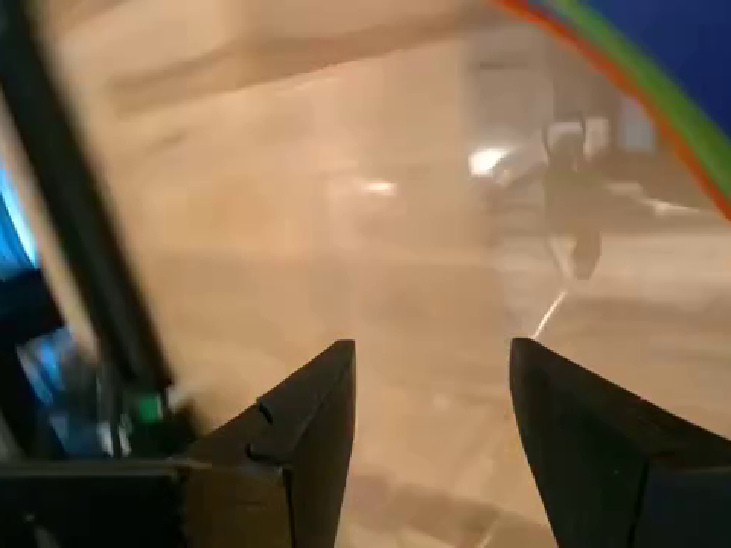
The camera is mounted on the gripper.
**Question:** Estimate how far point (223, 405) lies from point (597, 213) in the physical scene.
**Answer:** 318 mm

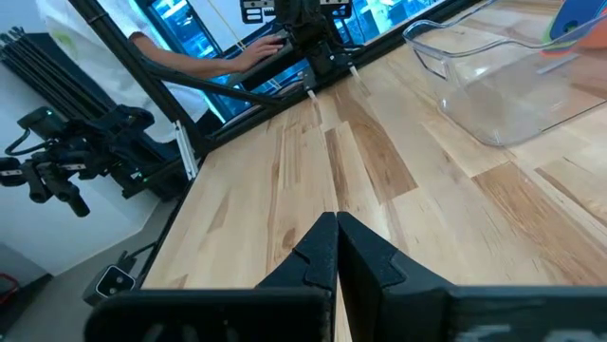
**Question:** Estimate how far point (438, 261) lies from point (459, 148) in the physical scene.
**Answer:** 142 mm

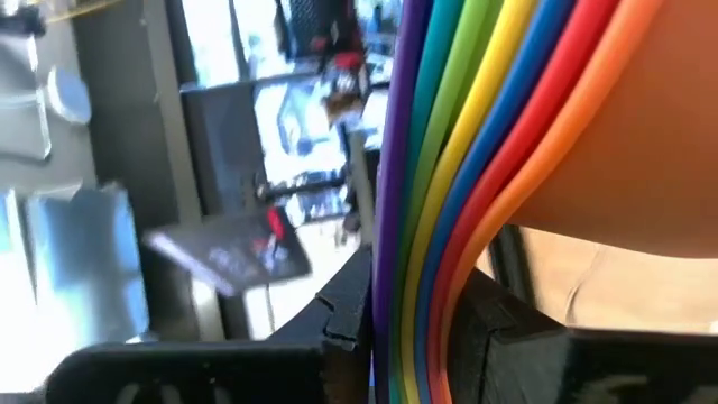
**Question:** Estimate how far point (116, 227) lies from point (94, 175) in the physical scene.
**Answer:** 562 mm

